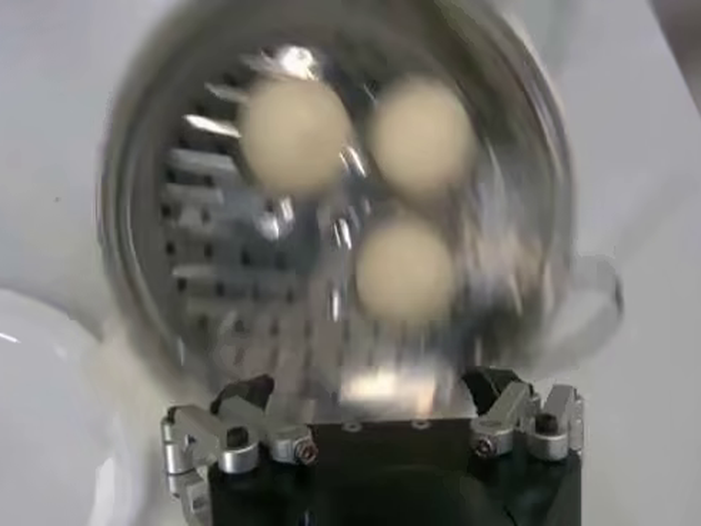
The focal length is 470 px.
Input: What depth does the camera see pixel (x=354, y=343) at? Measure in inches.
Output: approximately 13.8 inches
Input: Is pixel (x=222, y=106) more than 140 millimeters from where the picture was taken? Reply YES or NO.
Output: YES
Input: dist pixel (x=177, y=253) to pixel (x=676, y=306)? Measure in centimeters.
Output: approximately 65.0 centimeters
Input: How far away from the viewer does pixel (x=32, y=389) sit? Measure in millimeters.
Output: approximately 407 millimeters
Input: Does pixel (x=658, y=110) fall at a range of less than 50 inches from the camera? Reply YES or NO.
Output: YES
